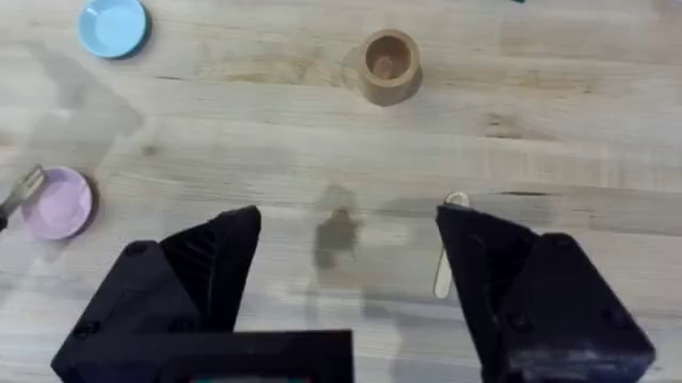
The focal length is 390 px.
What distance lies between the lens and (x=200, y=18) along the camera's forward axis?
0.443 meters

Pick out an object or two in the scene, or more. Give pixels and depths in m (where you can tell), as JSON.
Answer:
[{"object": "container", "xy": [388, 65], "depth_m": 0.417}, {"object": "spoon", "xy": [445, 265]}]

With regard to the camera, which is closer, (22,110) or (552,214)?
(552,214)

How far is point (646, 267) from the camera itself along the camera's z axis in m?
0.396

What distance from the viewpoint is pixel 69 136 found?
17.12 inches

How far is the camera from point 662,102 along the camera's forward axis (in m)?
0.412

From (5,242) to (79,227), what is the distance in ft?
0.302

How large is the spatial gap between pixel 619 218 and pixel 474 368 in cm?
21.5

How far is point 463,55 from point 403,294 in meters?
0.265

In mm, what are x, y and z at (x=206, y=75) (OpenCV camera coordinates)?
(-156, -124, 436)

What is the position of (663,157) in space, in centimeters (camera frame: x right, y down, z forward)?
(33.2, -2.9, 40.6)

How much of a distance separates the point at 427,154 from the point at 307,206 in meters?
0.140

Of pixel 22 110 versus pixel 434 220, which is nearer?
pixel 434 220

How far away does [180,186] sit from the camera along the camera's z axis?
42.4cm

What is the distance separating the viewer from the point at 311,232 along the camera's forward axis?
413 millimetres

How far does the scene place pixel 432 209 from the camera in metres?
0.409

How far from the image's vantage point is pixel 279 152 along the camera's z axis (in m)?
0.423
